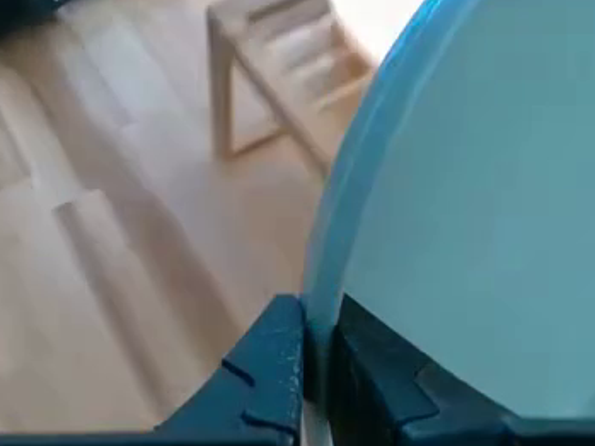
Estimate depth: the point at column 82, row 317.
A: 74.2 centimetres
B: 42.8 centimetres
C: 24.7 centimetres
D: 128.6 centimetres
B: 42.8 centimetres

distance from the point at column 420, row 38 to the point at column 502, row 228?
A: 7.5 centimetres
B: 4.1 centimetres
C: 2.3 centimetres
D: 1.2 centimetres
A: 7.5 centimetres

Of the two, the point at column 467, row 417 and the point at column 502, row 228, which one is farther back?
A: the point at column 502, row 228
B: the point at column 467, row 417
A: the point at column 502, row 228

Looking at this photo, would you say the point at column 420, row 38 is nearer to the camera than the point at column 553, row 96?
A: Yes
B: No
A: Yes

